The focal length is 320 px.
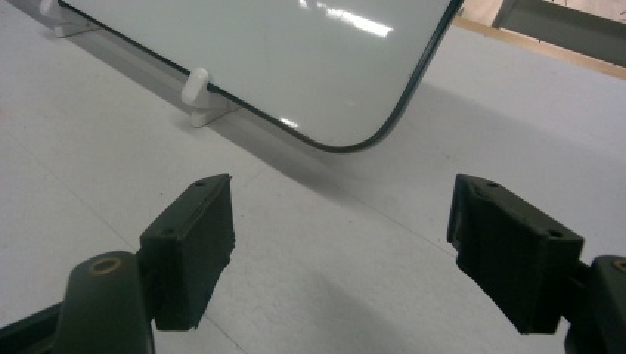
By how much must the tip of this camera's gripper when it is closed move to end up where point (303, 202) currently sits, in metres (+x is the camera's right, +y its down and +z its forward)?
(-0.014, 0.008, 0.061)

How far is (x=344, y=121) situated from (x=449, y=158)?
90 mm

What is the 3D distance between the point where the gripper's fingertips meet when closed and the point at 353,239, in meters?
0.056

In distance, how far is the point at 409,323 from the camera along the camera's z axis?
13.6 centimetres

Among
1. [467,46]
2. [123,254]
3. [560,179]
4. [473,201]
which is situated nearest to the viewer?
[123,254]

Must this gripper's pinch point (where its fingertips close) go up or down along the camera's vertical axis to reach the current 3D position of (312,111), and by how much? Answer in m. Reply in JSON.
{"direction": "up", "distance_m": 0.040}

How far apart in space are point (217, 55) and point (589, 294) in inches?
7.54

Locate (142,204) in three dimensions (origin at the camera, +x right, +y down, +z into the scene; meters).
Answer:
(-0.087, 0.014, 0.164)

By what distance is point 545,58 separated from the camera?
322 millimetres

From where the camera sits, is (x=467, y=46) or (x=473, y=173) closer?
(x=473, y=173)

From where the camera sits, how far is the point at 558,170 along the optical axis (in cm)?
21.1

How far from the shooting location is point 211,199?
82 millimetres

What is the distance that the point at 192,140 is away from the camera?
0.647ft

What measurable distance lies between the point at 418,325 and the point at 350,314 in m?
0.029

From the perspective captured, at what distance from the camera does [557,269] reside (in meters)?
0.066

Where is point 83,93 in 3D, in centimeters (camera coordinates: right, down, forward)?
(-15.6, -5.7, 21.8)

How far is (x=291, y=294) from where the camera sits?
14.0 cm

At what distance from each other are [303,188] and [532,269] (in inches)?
4.90

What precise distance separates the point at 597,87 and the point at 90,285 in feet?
1.289

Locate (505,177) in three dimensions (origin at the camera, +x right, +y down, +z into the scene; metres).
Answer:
(0.122, 0.001, 0.201)

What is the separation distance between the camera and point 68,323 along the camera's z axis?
0.049 meters

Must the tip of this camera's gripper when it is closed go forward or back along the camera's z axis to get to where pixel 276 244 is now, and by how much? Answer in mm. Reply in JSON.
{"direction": "forward", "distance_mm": 43}

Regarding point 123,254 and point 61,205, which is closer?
point 123,254

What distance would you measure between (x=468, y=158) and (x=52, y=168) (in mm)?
247

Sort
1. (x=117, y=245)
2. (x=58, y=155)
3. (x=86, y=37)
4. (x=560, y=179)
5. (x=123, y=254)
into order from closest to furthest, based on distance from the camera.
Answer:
1. (x=123, y=254)
2. (x=117, y=245)
3. (x=58, y=155)
4. (x=560, y=179)
5. (x=86, y=37)

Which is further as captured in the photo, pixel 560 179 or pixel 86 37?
pixel 86 37

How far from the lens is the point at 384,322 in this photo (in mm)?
136
